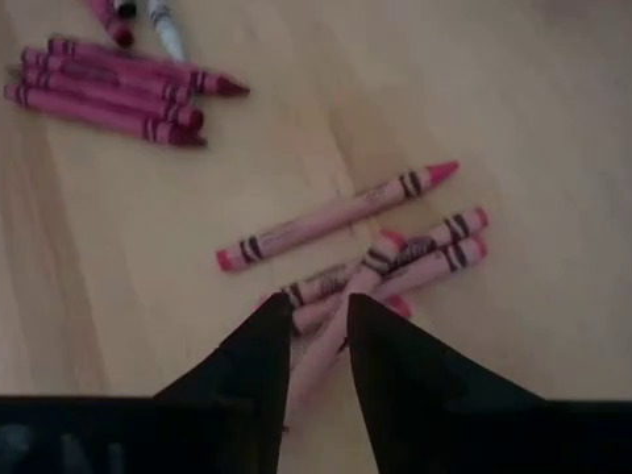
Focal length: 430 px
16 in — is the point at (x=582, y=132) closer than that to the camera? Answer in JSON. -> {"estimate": true}
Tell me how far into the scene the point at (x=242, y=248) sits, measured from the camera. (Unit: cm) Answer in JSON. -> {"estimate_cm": 15.1}
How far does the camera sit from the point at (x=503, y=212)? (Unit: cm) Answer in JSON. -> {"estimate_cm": 15.6}
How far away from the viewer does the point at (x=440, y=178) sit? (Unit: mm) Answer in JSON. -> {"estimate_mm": 160}
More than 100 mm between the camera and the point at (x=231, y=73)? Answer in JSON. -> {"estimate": true}
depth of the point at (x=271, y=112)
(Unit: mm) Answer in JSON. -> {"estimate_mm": 169}
